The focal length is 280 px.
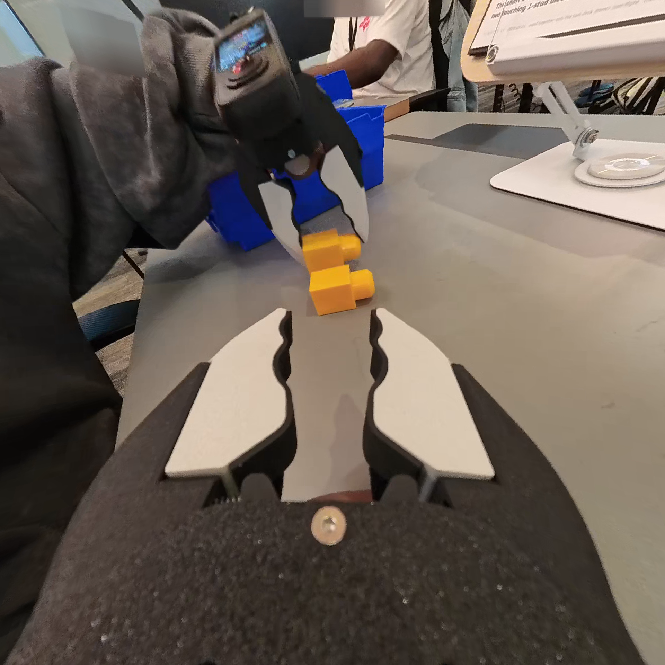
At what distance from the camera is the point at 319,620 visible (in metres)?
0.039

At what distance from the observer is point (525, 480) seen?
60 mm

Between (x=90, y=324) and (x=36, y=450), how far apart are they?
0.774 ft

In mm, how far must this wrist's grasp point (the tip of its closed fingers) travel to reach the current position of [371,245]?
228

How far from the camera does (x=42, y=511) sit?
8.28 inches

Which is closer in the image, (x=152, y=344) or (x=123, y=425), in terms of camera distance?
(x=123, y=425)

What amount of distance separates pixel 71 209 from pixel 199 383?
0.346 metres

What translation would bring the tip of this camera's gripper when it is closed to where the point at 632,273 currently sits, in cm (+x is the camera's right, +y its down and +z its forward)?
(23.3, -3.6, 7.3)

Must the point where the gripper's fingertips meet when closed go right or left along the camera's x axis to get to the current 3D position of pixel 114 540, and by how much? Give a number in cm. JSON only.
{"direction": "left", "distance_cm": 3.9}

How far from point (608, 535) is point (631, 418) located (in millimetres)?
65

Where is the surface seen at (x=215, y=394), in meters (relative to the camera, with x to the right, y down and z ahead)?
(-0.034, 0.018, 0.080)

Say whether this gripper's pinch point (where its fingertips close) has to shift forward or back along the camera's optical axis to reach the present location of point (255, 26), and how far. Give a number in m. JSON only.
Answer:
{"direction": "forward", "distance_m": 0.021}

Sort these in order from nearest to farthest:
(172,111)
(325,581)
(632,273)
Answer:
1. (325,581)
2. (632,273)
3. (172,111)

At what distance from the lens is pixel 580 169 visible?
32.4cm

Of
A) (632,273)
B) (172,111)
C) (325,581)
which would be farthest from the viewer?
(172,111)

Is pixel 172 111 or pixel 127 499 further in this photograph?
pixel 172 111

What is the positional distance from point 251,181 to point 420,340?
223mm

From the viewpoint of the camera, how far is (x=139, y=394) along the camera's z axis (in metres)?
0.261

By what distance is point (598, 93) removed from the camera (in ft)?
7.929

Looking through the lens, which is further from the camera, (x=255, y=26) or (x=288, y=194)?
(x=288, y=194)

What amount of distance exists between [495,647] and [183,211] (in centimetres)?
40.7

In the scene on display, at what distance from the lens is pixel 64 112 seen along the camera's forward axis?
268mm

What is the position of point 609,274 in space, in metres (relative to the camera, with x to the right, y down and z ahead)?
(0.219, -0.046, 0.221)

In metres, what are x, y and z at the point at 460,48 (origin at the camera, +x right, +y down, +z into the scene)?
(0.493, -1.094, 1.076)

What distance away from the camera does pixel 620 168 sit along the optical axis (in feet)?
0.987

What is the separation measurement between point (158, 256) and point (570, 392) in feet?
1.920

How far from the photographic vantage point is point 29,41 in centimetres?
313.5
